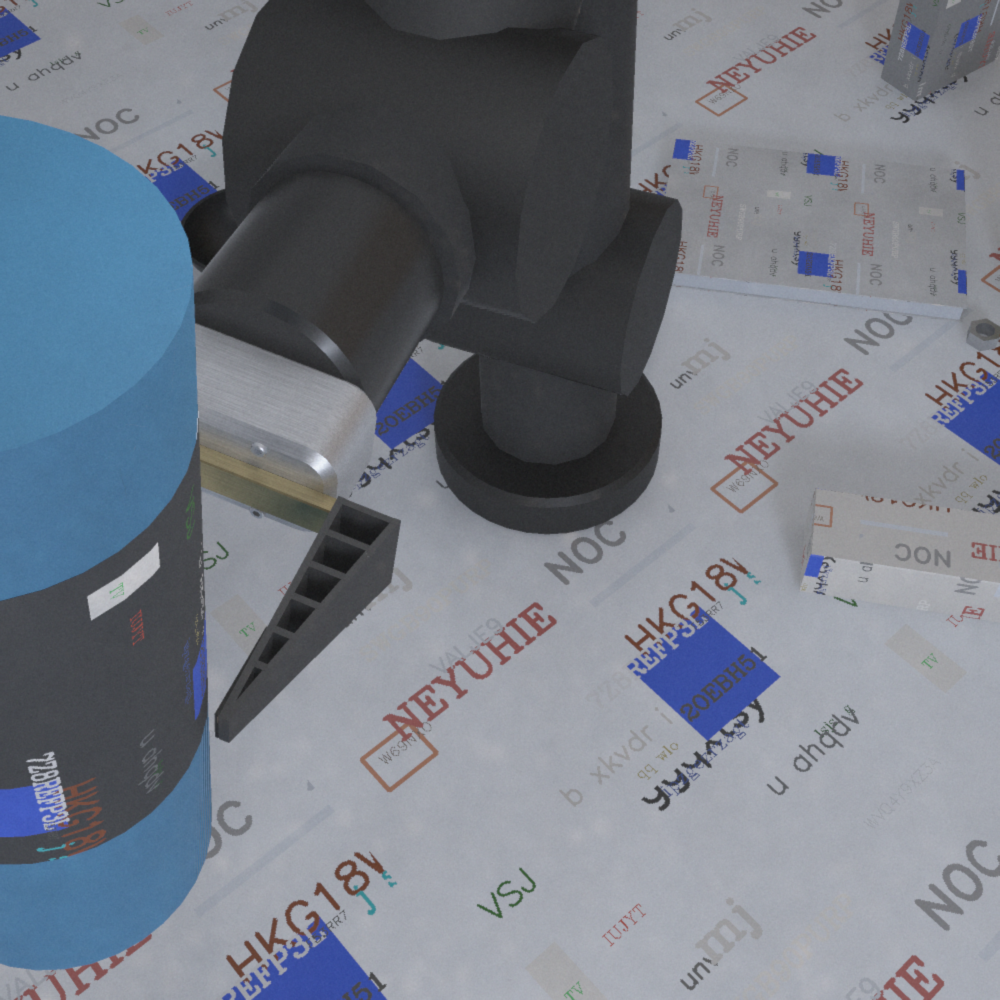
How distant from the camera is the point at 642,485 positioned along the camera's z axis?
0.818m

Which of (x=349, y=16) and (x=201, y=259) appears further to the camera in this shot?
(x=201, y=259)

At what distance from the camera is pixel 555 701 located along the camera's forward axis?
2.440ft

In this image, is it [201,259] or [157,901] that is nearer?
[157,901]

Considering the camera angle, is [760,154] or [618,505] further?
[760,154]

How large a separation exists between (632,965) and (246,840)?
0.685 feet

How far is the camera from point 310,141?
45.9 centimetres

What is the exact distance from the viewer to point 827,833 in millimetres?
694

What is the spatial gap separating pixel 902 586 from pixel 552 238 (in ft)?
1.180

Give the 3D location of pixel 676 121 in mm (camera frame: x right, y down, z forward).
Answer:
(140, -299, 1052)

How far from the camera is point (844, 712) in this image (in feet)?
2.416

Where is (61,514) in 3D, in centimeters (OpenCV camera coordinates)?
(-7.5, 0.2, 22.9)

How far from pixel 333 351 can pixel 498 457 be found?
39.8 centimetres

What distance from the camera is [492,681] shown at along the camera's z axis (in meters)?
0.752

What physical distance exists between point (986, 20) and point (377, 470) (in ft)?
2.017

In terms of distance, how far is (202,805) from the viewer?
0.381m

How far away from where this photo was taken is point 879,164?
3.264 feet
